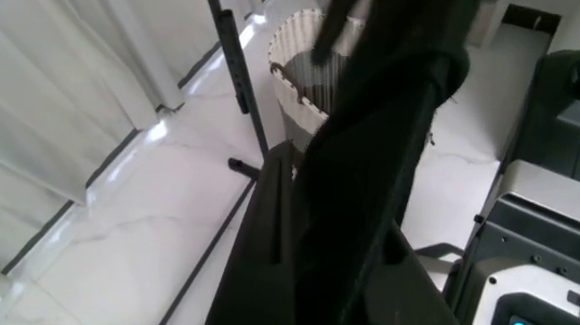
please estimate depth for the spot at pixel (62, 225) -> 1.28 metres
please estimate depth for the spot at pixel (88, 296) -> 1.14 metres
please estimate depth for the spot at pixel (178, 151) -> 1.42 metres
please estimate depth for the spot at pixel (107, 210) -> 1.31 metres
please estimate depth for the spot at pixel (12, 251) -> 1.19 metres
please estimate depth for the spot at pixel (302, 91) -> 1.34 metres
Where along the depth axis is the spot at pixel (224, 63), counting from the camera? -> 1.66 metres
